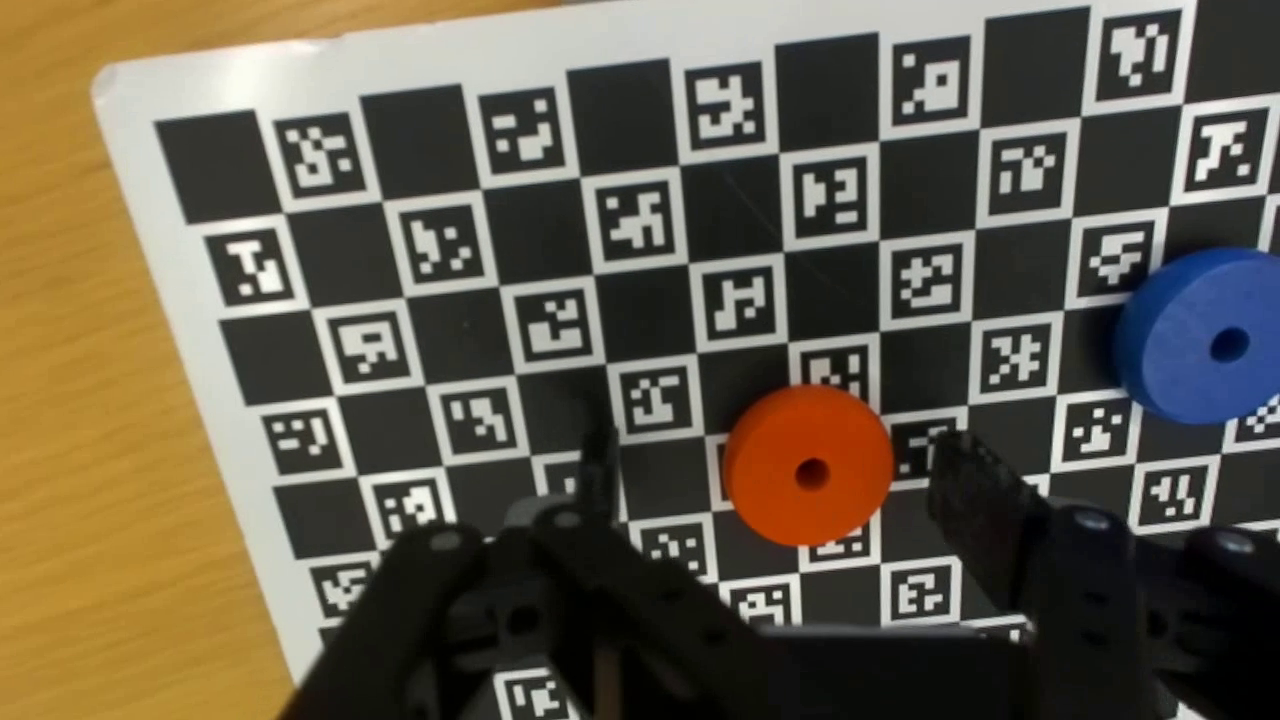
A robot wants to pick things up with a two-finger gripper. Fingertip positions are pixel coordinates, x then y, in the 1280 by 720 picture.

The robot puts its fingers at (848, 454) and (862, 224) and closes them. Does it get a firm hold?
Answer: No

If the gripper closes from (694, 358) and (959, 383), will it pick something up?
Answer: No

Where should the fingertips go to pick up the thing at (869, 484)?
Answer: [[687, 511], [925, 400]]

